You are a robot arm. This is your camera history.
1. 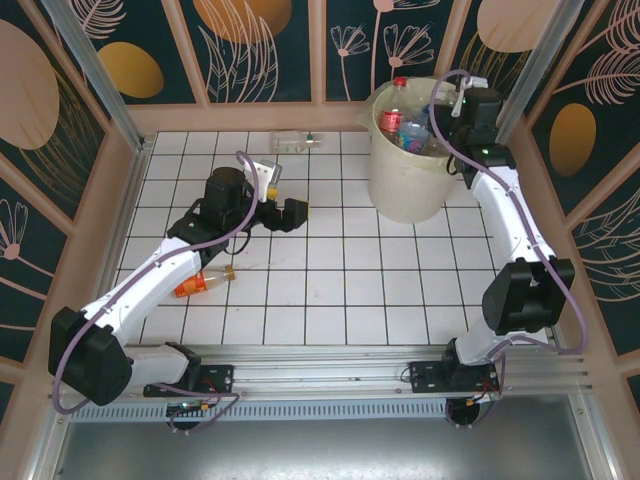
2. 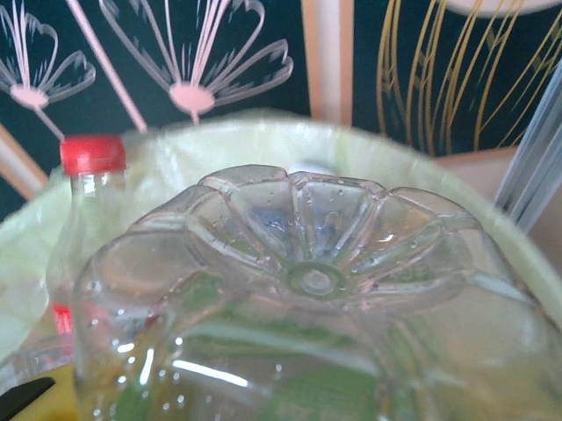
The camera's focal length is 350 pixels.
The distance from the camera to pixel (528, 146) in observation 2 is 40.7 centimetres.
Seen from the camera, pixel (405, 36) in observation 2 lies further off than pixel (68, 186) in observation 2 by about 12.2 centimetres.
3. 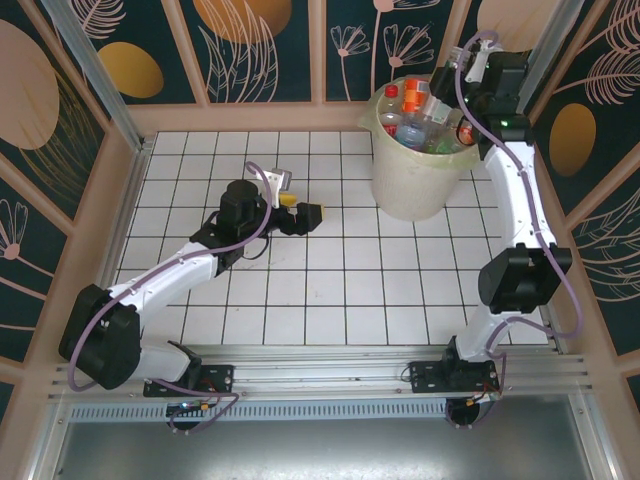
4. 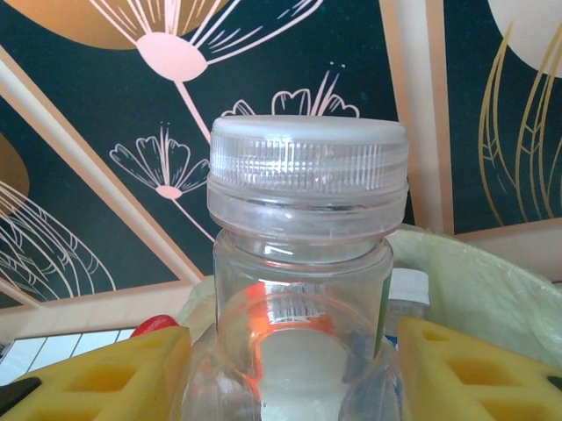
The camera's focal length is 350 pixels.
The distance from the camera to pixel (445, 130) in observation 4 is 32.1 centimetres.
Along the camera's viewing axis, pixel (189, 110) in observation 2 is 34.8 centimetres out.
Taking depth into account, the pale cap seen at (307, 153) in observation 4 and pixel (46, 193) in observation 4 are 46.1 centimetres apart.
